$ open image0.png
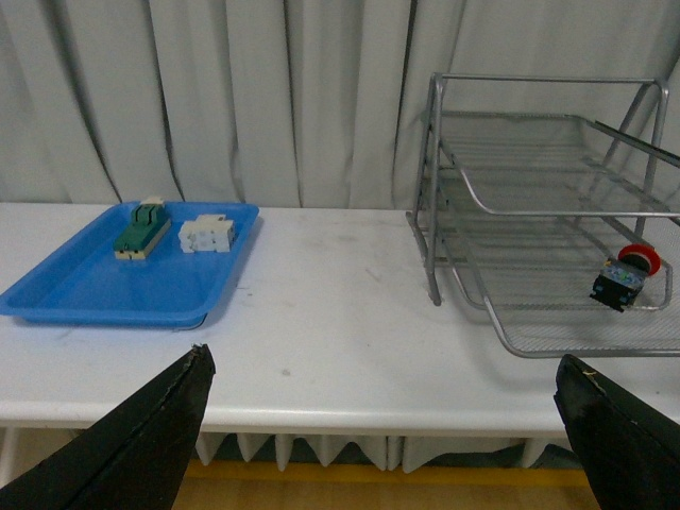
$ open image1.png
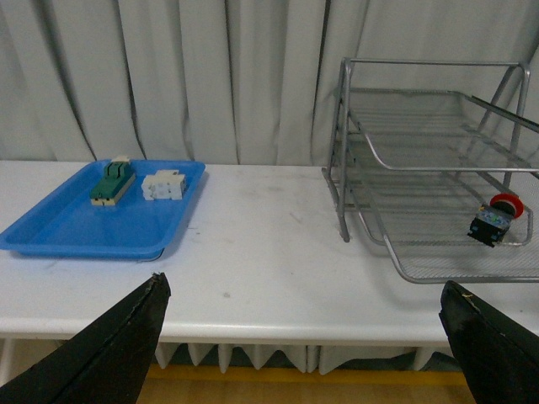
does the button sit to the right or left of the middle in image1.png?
right
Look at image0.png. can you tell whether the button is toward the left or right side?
right
